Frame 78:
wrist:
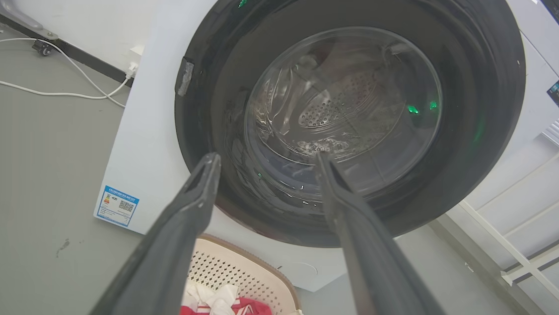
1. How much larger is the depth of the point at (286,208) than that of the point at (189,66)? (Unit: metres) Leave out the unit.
0.177
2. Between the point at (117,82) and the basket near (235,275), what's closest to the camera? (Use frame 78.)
basket near (235,275)
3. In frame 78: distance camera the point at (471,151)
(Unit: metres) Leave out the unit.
0.381
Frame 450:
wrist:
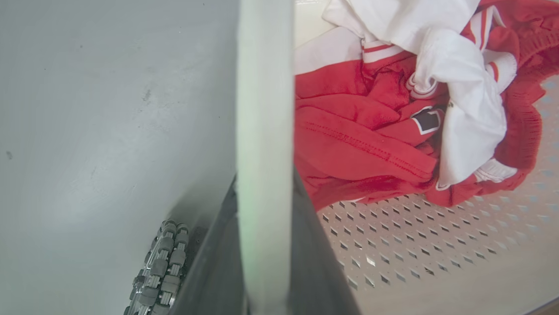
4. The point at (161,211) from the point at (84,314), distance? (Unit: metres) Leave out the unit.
0.223
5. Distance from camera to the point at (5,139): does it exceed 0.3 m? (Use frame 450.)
yes
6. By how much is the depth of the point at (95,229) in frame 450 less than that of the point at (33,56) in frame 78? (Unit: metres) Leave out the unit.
0.372
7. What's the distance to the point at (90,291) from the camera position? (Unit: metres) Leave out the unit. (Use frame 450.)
0.415
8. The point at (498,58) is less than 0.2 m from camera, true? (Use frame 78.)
no
